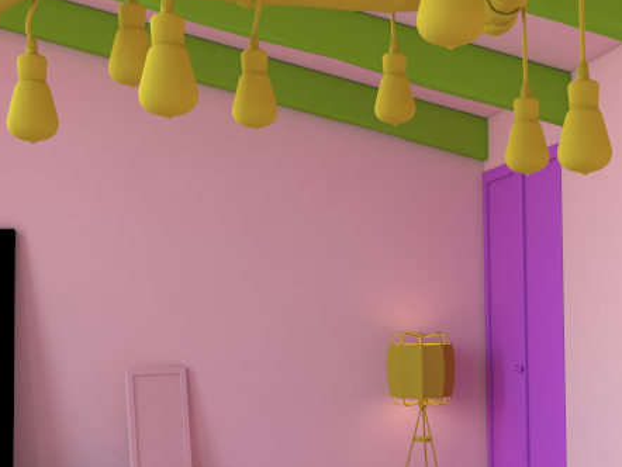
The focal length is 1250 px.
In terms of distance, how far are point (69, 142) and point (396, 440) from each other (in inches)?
117

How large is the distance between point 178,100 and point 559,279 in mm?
5190

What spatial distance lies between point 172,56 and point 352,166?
646cm

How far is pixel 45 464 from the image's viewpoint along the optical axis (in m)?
8.20

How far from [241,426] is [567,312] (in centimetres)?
255

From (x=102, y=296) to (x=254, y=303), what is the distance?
1.01 meters

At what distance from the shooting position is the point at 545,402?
289 inches

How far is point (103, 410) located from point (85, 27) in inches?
98.7

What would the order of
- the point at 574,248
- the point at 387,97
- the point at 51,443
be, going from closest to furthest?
the point at 387,97 → the point at 574,248 → the point at 51,443

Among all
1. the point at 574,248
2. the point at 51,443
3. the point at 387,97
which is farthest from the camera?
the point at 51,443

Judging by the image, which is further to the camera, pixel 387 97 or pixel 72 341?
pixel 72 341

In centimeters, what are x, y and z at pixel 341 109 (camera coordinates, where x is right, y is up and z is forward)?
(21, 84, 843)

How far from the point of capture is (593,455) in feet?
21.3

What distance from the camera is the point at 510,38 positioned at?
255 inches

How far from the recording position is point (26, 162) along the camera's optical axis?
8.29m

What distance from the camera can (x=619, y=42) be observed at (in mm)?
6071

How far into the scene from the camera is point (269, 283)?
844 cm

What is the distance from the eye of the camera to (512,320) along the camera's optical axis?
802 centimetres

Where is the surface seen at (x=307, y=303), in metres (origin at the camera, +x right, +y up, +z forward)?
(-0.02, -0.47, 8.47)

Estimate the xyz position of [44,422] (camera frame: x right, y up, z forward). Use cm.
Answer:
(-175, -124, 821)

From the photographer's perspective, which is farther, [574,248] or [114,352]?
[114,352]

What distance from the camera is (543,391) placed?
7373mm
